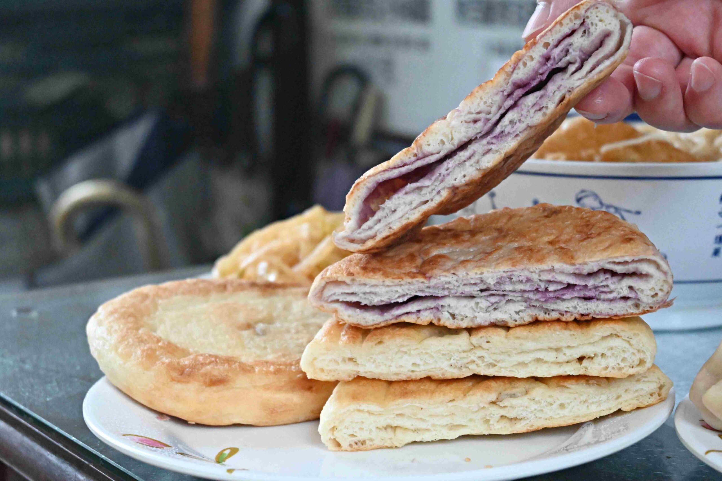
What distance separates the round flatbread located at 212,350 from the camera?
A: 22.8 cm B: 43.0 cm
B

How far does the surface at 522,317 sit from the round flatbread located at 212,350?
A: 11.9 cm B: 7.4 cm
A

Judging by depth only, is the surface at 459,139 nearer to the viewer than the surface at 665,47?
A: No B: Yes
B

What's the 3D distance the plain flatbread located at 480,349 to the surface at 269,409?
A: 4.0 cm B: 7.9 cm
B

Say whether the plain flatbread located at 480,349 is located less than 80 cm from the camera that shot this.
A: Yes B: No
A

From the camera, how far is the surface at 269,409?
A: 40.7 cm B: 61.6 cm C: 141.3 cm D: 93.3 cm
A

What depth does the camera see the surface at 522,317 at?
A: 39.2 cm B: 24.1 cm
A

